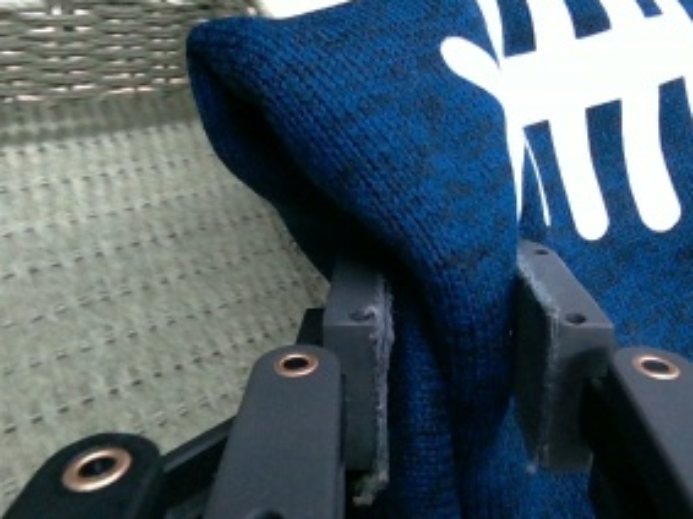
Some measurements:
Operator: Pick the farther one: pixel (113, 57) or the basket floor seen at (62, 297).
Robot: pixel (113, 57)
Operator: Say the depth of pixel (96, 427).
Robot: 25.7 cm
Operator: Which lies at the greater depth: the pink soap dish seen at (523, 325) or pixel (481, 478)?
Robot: No pink soap dish in view, so I can't say.
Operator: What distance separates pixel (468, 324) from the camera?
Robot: 8.7 cm
